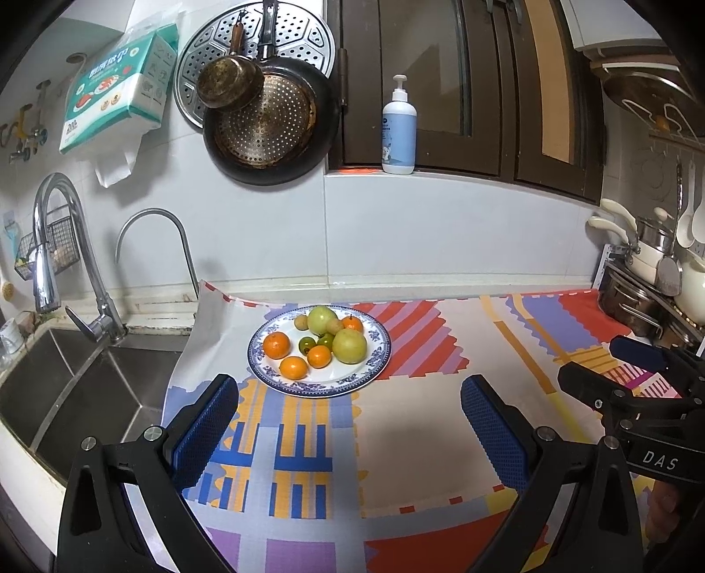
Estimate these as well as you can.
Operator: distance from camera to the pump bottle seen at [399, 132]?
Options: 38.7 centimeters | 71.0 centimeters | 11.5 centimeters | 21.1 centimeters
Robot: 38.7 centimeters
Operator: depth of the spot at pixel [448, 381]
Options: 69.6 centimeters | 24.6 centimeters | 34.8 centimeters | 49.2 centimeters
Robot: 34.8 centimeters
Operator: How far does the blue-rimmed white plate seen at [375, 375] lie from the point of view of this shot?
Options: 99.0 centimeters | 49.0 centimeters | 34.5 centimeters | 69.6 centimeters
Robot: 34.5 centimeters
